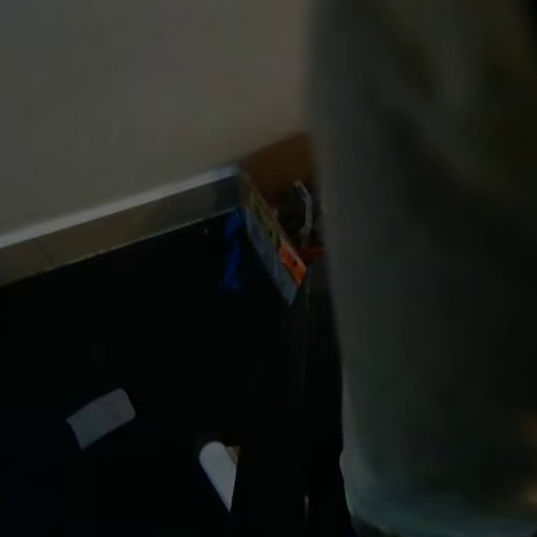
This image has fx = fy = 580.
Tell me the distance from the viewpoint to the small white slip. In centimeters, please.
67.7
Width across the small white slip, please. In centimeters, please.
4.5
